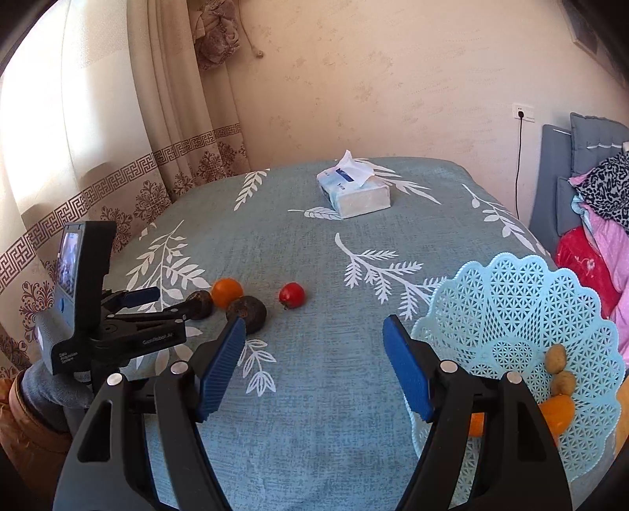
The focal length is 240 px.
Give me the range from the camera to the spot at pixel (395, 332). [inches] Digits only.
4.0
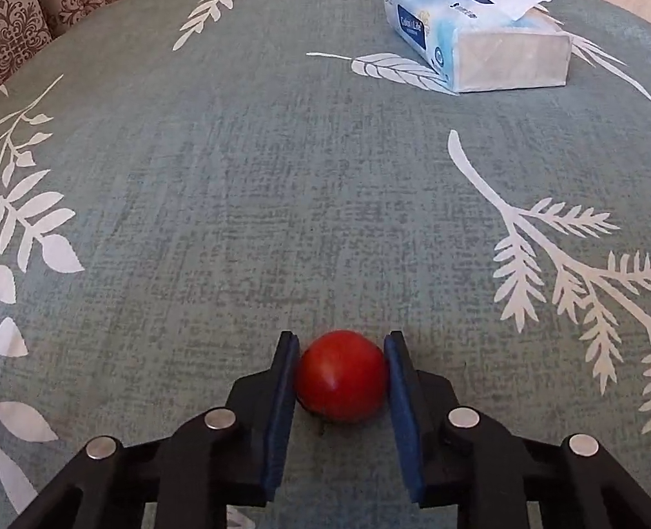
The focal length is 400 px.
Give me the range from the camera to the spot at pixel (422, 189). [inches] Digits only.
6.6
